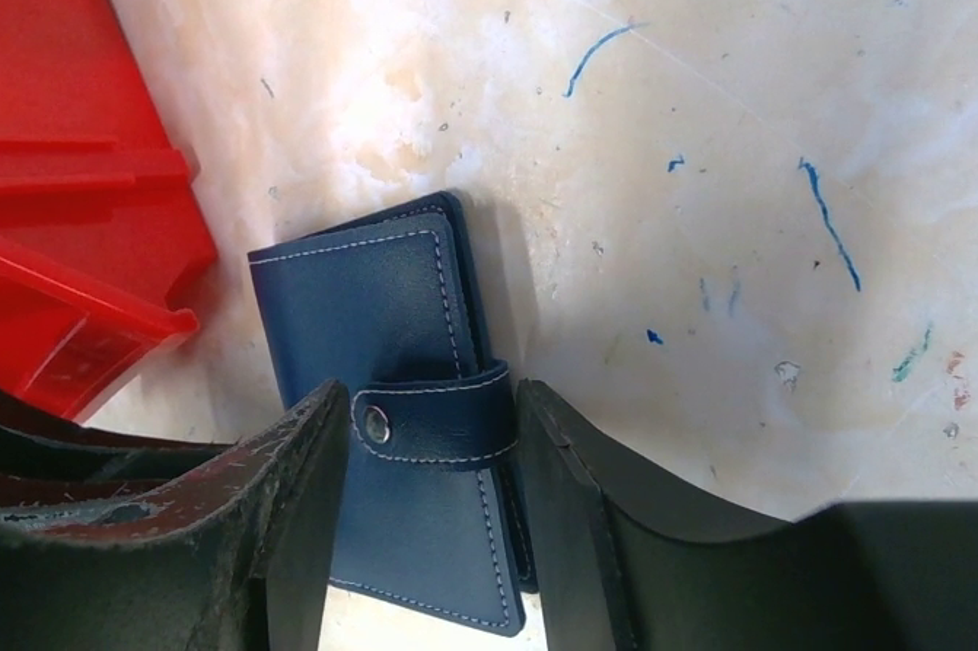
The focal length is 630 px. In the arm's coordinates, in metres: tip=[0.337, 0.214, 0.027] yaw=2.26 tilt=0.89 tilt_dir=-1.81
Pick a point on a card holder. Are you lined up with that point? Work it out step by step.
Card holder: at (365, 287)
Spot straight below the gripper: (437, 392)
Gap right in the picture ~ -0.025 m
Gap up in the picture ~ 0.022 m
Picture right, in the arm's axes = (cos(yaw), sin(yaw)) = (cos(2.26), sin(2.26)) = (-0.636, 0.772)
Picture up, in the arm's axes = (-sin(yaw), cos(yaw)) = (-0.772, -0.636)
Move = gap right * picture right + gap up * picture up = -0.025 * (-0.636, 0.772) + 0.022 * (-0.772, -0.636) = (-0.001, -0.033) m
Target = tip + move = (0.337, 0.214) + (-0.001, -0.033) = (0.336, 0.181) m
Distance to move = sqrt((-0.001)**2 + (-0.033)**2) = 0.033 m
Lined up (within 0.02 m)? 0.033 >= 0.02, so no
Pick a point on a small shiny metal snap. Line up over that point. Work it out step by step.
Small shiny metal snap: at (373, 417)
Spot straight below the gripper: (437, 392)
Gap right in the picture ~ -0.014 m
Gap up in the picture ~ -0.008 m
Picture right, in the arm's axes = (cos(yaw), sin(yaw)) = (cos(2.26), sin(2.26)) = (-0.636, 0.772)
Picture up, in the arm's axes = (-sin(yaw), cos(yaw)) = (-0.772, -0.636)
Move = gap right * picture right + gap up * picture up = -0.014 * (-0.636, 0.772) + (-0.008) * (-0.772, -0.636) = (0.015, -0.006) m
Target = tip + move = (0.337, 0.214) + (0.015, -0.006) = (0.352, 0.208) m
Distance to move = sqrt(0.015**2 + (-0.006)**2) = 0.016 m
Lined up already (within 0.02 m)? 0.016 < 0.02, so yes
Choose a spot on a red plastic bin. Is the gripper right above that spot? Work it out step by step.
Red plastic bin: at (22, 258)
Spot straight below the gripper: (437, 392)
Gap right in the picture ~ -0.101 m
Gap up in the picture ~ 0.029 m
Picture right, in the arm's axes = (cos(yaw), sin(yaw)) = (cos(2.26), sin(2.26)) = (-0.636, 0.772)
Picture up, in the arm's axes = (-sin(yaw), cos(yaw)) = (-0.772, -0.636)
Move = gap right * picture right + gap up * picture up = -0.101 * (-0.636, 0.772) + 0.029 * (-0.772, -0.636) = (0.042, -0.096) m
Target = tip + move = (0.337, 0.214) + (0.042, -0.096) = (0.379, 0.118) m
Distance to move = sqrt(0.042**2 + (-0.096)**2) = 0.105 m
Lined up (within 0.02 m)? 0.105 >= 0.02, so no
